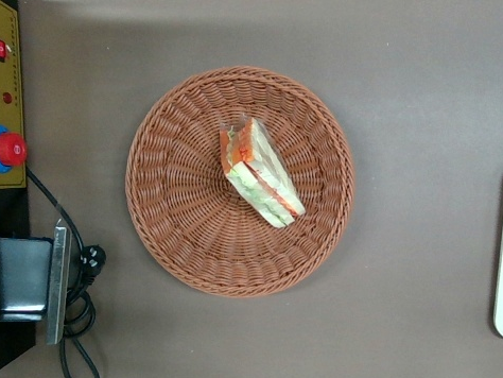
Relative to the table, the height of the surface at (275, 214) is 48 mm.
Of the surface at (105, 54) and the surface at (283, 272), the surface at (283, 272) is higher.
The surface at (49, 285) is 68 mm above the table.
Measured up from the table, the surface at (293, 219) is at 24 mm.
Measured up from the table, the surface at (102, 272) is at 0 mm.
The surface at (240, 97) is 22 mm above the table.
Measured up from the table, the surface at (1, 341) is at 80 mm.
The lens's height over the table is 579 mm.
